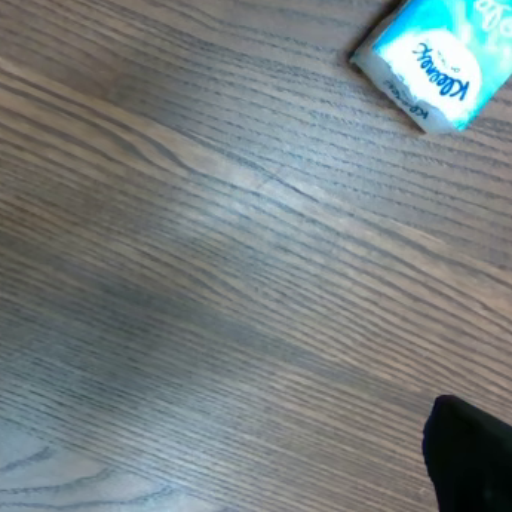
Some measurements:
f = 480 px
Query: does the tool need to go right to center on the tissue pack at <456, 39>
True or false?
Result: true
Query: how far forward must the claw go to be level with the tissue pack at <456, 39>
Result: 5.2 inches
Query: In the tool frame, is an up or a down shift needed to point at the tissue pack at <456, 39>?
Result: up
